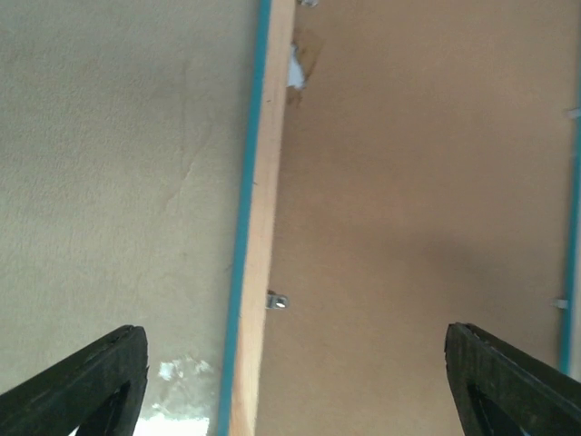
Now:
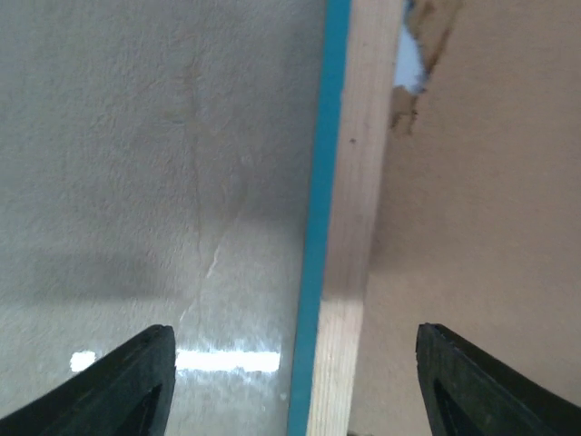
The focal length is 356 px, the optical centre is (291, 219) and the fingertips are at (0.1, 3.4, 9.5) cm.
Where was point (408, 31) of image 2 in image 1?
[295, 60]
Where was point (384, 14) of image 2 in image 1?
[281, 48]
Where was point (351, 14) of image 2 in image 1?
[267, 44]
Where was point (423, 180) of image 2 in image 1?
[306, 133]
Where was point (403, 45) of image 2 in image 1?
[292, 66]
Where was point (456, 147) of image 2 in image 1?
[323, 118]
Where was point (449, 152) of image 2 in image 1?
[320, 121]
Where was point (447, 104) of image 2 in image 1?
[317, 96]
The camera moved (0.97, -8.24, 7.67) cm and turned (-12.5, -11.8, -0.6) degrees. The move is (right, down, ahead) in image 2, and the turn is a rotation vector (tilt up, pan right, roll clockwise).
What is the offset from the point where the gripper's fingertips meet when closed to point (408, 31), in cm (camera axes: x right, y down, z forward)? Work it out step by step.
Match in image 1: (295, 60)
Lens distortion: small
Corrected for the turn = (295, 60) rotated by (12.5, 11.8, 0.6) degrees = (378, -51)
Parallax in y = -51 - 31 = -82 px
Pixels from centre = -51 - 219 = -270 px
Depth = (focal length × move down - pixels from centre × move ahead) / parallax = (356 × (-8.24) - (-270) × 7.67) / (-82) = (-2933.44 - (-2070.9)) / (-82) = -862.54 / (-82) = 10.5 cm
Right of the camera = (x - centre x) × depth / focal length = (408 - 291) × 10.5 / 356 = 3.5 cm
Down from the camera = (y - centre y) × depth / focal length = (31 - 219) × 10.5 / 356 = -5.5 cm
Offset = (right, down, depth) - fingertips = (3.5, -5.5, 10.5) - (0.1, 3.4, 9.5) = (3.4, -8.9, 1.0) cm
Would closing now pinch that exact spot? no
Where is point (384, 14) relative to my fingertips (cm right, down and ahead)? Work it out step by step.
Match in image 1: (281, 48)
Lens distortion: small
Corrected for the turn = (281, 48) rotated by (12.5, 11.8, 0.6) degrees = (362, -65)
Parallax in y = -65 - 14 = -79 px
Pixels from centre = -65 - 219 = -284 px
Depth = (focal length × move down - pixels from centre × move ahead) / parallax = (356 × (-8.24) - (-284) × 7.67) / (-79) = (-2933.44 - (-2178.28)) / (-79) = -755.16 / (-79) = 9.6 cm
Right of the camera = (x - centre x) × depth / focal length = (384 - 291) × 9.6 / 356 = 2.5 cm
Down from the camera = (y - centre y) × depth / focal length = (14 - 219) × 9.6 / 356 = -5.5 cm
Offset = (right, down, depth) - fingertips = (2.5, -5.5, 9.6) - (0.1, 3.4, 9.5) = (2.4, -8.9, 0.1) cm
Would closing now pinch that exact spot? no
